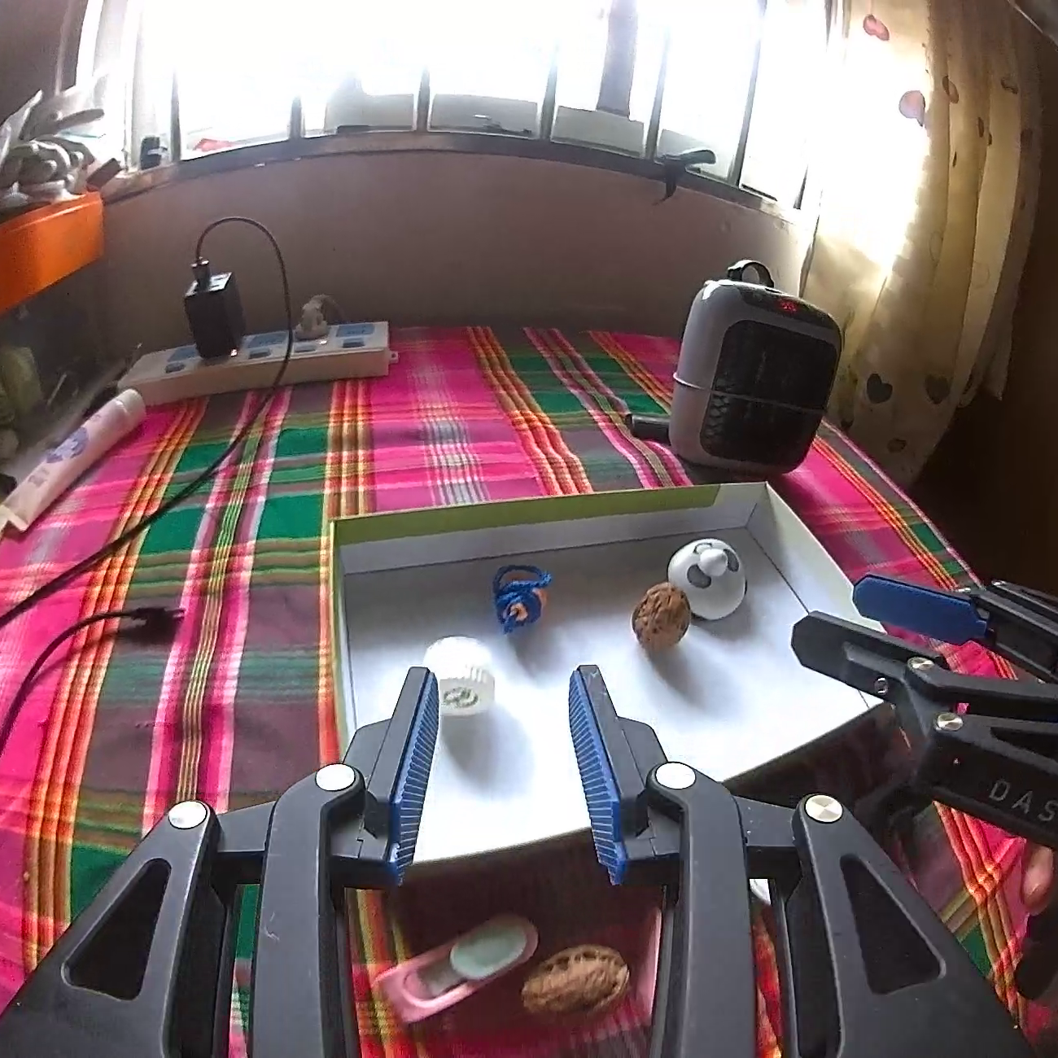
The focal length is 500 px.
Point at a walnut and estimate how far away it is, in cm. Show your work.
Location: (662, 615)
Opposite edges: (641, 645), (681, 591)
Size in pixels = √((681 - 641)² + (645 - 591)²) = 67 px
True size ≈ 2.9 cm
Depth = focal length · true size / size in pixels = 500 · 2.9 / 67 = 21.6 cm
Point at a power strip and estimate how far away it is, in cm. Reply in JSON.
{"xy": [259, 363], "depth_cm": 35.9}
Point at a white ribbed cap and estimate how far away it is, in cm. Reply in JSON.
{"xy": [460, 688], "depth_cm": 17.4}
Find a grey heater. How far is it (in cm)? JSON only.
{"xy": [755, 383], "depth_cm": 28.0}
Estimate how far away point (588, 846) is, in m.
0.152
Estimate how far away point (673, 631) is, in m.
0.200
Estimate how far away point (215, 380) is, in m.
0.356
